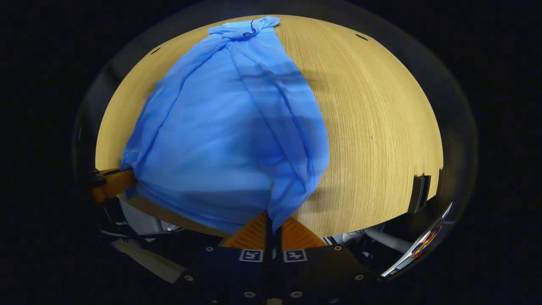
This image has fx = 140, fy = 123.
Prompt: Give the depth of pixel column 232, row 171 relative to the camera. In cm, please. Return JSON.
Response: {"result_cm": 14.2}

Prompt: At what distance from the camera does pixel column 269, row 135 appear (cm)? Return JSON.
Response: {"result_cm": 14.5}

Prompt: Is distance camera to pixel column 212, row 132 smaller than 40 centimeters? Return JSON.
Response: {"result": true}

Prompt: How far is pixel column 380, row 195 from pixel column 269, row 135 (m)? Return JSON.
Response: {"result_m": 0.179}

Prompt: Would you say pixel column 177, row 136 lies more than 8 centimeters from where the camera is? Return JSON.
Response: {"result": true}

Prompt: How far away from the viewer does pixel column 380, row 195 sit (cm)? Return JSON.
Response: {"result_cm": 13.8}

